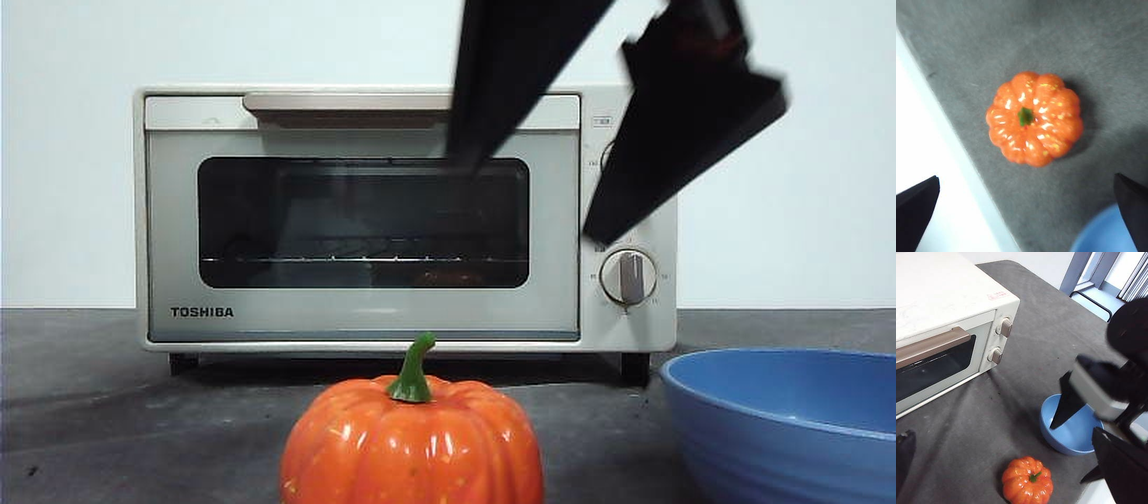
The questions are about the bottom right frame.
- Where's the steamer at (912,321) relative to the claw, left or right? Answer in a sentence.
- To bring the tool in line with the steamer at (912,321), nudge it left.
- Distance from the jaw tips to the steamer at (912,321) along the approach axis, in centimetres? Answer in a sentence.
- In the pointing direction, the distance still to close between the jaws and the steamer at (912,321) is 22.4 cm.
